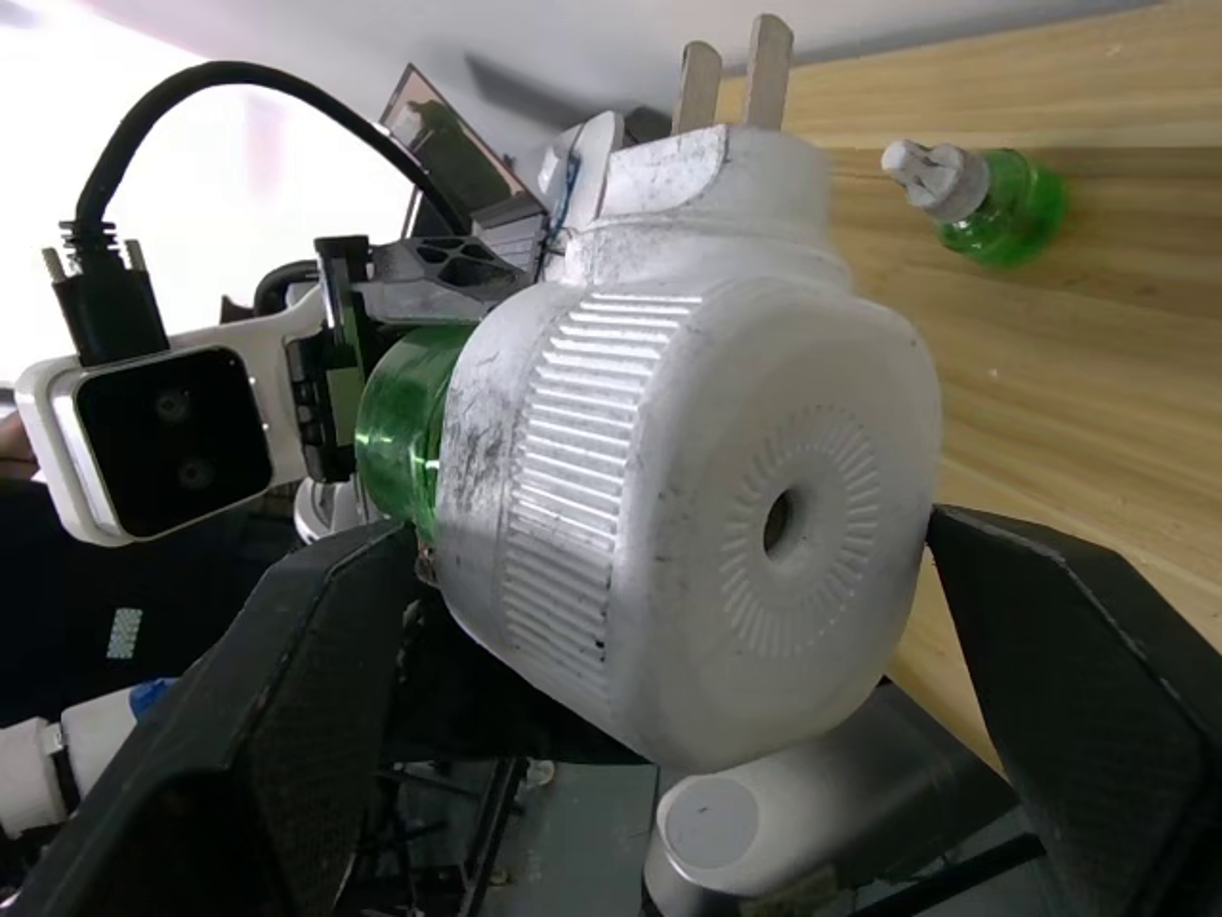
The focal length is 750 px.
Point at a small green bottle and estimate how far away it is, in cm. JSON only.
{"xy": [995, 205], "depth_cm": 26.4}
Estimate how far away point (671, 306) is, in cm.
7.9
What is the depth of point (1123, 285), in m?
0.270
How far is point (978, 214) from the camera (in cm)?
26.6
